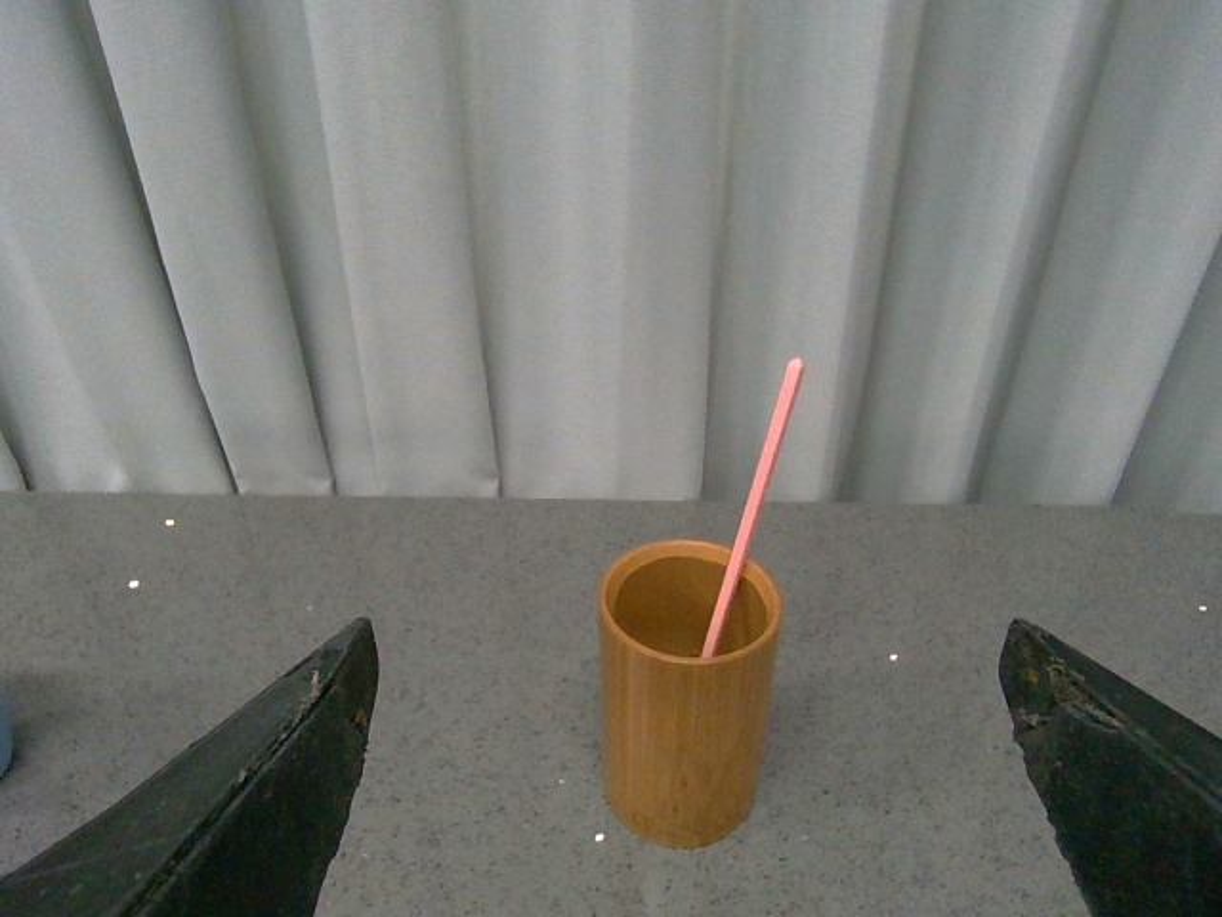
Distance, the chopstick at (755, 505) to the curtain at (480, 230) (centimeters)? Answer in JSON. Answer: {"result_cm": 32}
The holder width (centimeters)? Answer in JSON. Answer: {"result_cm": 7}
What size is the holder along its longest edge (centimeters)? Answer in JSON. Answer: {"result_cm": 15}
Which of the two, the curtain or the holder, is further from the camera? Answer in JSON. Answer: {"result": "curtain"}
